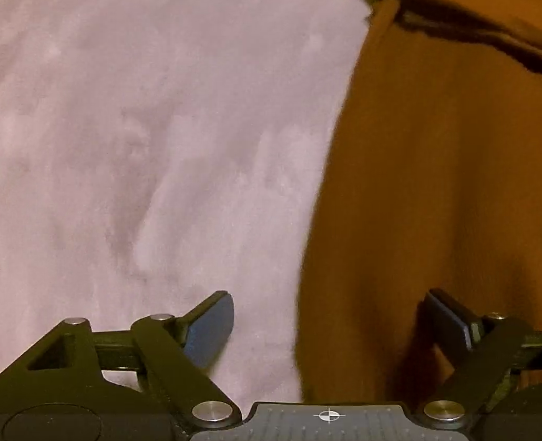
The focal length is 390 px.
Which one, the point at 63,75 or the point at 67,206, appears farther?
the point at 63,75

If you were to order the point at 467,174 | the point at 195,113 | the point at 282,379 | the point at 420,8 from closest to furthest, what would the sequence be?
the point at 282,379 → the point at 467,174 → the point at 195,113 → the point at 420,8

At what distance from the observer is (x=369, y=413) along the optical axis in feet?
0.202

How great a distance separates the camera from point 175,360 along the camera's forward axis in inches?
3.25

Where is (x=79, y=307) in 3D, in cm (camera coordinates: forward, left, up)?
(14.9, 8.1, -3.7)

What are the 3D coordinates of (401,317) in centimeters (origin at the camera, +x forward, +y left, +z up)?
(14.0, -4.9, -3.7)

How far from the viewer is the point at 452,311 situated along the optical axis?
11.2cm

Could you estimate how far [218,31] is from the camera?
0.227 m

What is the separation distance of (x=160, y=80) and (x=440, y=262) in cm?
17.1

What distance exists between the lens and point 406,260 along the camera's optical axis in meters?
0.148

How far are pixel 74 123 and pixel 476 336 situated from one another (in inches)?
8.00

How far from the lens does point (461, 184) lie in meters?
0.162

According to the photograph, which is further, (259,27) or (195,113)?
(259,27)

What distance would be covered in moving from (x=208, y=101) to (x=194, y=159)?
37 millimetres

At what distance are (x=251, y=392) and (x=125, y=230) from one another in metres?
0.085

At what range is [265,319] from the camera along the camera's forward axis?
0.150 meters

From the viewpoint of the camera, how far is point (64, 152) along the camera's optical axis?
0.582 feet
